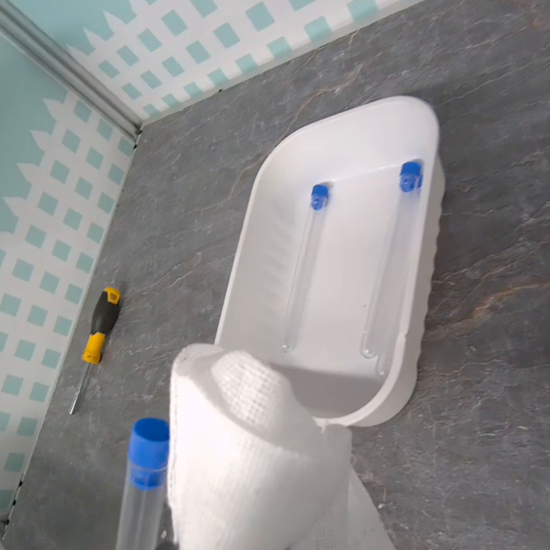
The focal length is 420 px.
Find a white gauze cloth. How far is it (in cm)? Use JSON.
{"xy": [258, 468], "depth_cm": 7.1}
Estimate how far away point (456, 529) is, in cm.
26.8
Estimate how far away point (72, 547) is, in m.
0.530
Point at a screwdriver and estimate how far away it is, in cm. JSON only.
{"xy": [105, 313], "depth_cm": 61.2}
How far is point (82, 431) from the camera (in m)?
0.599
